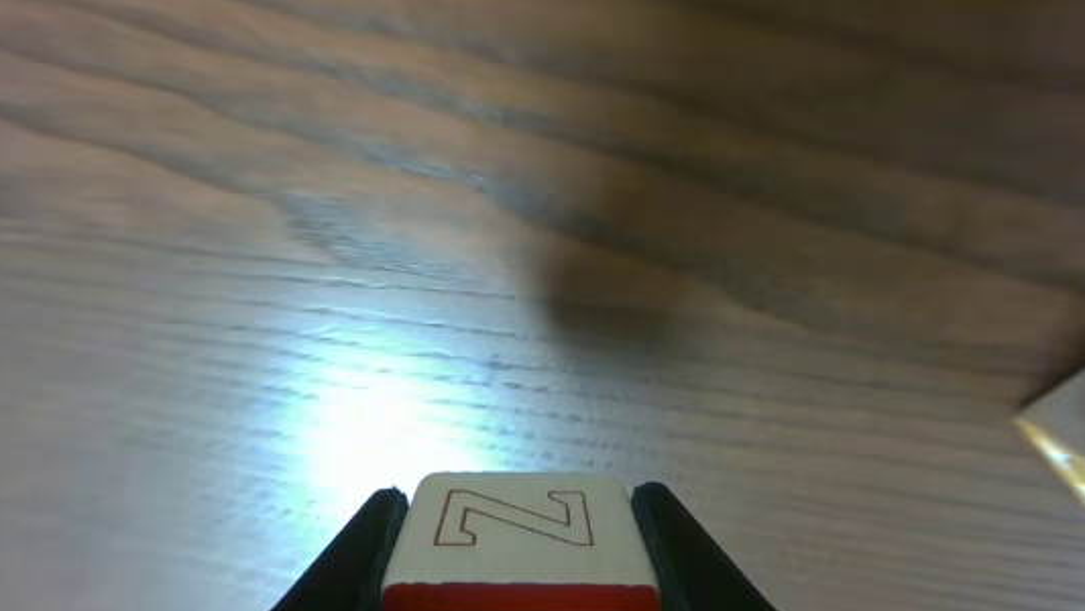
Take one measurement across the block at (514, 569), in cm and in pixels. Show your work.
Physical span ~ 2.9 cm
Edge pixels: (387, 569), (652, 569)
Span in pixels = 652 - 387 = 265 px
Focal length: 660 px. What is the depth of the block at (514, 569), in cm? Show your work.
Depth = focal length * physical span / span in pixels = 660 * 2.9 / 265 = 7.2 cm
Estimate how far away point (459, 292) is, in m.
0.139
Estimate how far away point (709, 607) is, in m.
0.063
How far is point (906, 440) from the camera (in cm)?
13.5
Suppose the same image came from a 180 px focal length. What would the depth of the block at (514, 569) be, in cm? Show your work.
Depth = focal length * physical span / span in pixels = 180 * 2.9 / 265 = 2.0 cm
